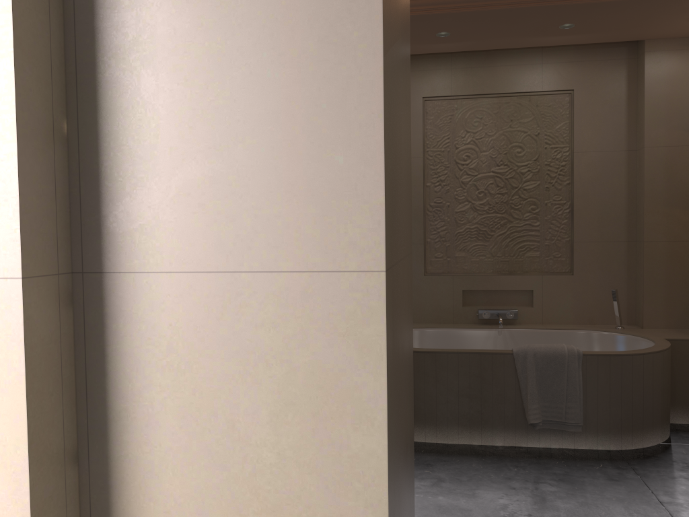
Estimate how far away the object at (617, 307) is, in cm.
411.0
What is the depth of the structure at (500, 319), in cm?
427.6
